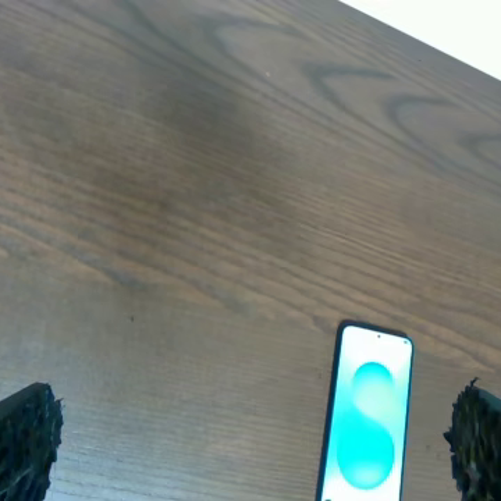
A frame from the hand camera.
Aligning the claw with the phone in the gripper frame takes 9 centimeters to the right and 23 centimeters down.
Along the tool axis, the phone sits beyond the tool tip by 21 centimeters.
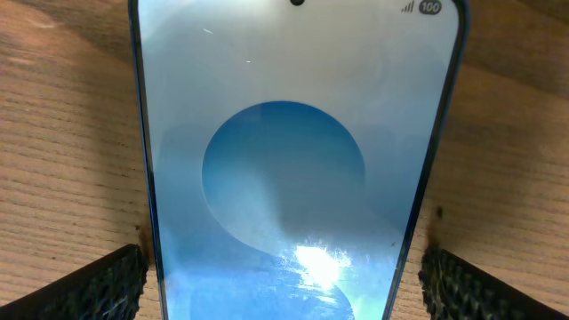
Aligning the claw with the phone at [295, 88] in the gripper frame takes 0 centimeters to the right and 6 centimeters up.
